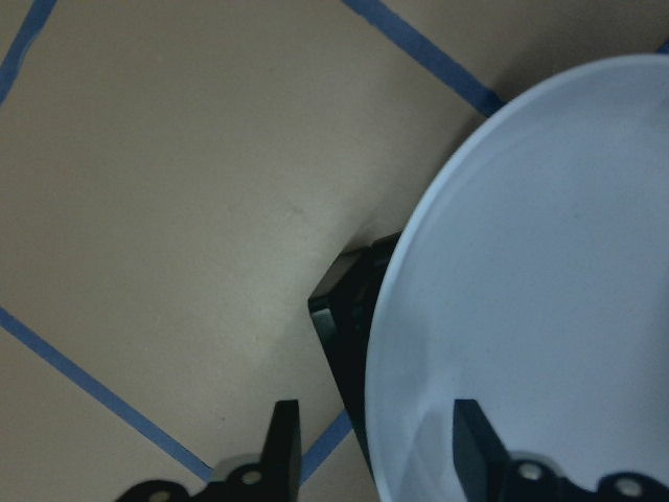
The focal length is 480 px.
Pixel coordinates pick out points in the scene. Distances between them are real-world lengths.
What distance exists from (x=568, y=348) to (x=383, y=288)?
0.093 metres

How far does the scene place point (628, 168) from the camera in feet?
0.565

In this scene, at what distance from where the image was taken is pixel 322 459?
252mm

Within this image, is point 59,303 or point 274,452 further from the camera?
point 59,303

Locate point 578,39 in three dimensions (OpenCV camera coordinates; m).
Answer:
(0.100, -0.088, 0.200)

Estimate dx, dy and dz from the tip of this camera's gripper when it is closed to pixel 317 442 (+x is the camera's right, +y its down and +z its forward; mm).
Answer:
(-23, 41, 91)

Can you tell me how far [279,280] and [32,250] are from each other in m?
0.130

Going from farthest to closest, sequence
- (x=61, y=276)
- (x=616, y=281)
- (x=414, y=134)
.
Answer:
(x=61, y=276), (x=414, y=134), (x=616, y=281)

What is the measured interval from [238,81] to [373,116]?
63mm

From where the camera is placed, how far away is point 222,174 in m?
0.229

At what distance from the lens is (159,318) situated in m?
0.248

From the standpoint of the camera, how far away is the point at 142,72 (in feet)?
0.736

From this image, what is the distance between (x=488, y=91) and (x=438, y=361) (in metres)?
0.117

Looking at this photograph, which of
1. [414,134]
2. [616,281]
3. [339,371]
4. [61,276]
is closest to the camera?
[339,371]

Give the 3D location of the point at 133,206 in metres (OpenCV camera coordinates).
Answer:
(-0.100, -0.023, 0.238)

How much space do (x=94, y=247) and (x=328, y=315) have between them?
152 millimetres

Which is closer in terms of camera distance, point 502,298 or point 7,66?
point 502,298

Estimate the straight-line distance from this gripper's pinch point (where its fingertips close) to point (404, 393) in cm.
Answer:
1.4

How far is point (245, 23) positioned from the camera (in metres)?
0.214

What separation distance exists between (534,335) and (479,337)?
25mm

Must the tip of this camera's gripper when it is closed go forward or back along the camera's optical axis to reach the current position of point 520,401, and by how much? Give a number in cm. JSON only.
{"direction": "forward", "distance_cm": 2.7}

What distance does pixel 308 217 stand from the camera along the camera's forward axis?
0.749 feet

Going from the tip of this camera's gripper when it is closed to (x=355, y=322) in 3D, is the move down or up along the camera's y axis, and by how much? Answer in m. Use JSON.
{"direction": "up", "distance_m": 0.034}

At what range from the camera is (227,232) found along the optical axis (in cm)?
23.5

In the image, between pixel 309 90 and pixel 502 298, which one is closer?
pixel 502 298

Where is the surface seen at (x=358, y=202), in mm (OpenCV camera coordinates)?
(10, -23, 224)

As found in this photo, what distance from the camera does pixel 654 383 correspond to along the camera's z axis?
195mm
